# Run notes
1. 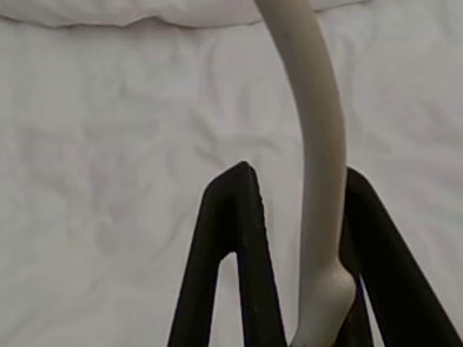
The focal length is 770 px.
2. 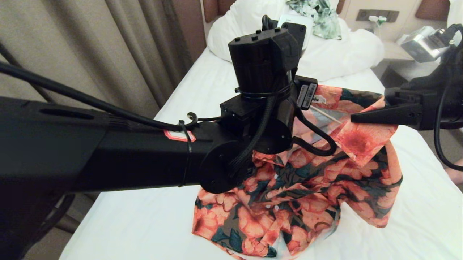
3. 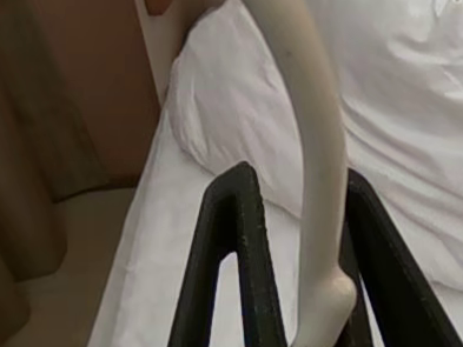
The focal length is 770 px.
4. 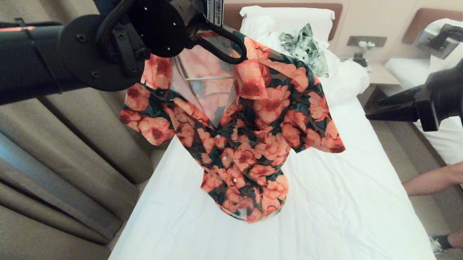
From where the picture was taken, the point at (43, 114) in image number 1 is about seventy-six centimetres away.
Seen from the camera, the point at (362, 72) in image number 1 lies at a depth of seventy-six centimetres.
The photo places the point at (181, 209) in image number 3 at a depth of one hundred twenty-three centimetres.
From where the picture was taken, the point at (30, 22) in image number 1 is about eighty-eight centimetres away.
